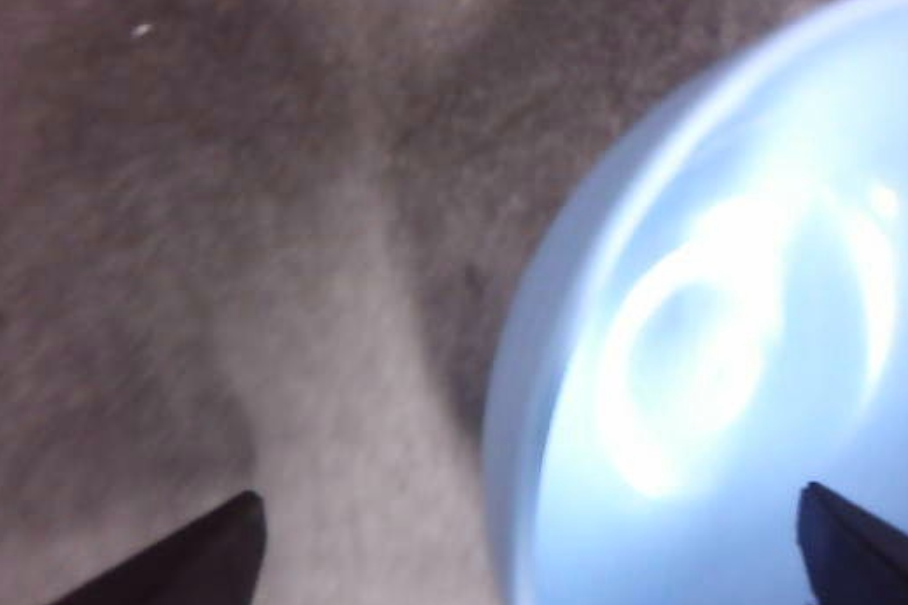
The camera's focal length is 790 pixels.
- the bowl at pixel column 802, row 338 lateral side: Right.
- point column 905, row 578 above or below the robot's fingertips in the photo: Below.
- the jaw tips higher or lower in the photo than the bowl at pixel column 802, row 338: Lower.
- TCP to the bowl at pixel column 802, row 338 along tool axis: 46 millimeters.
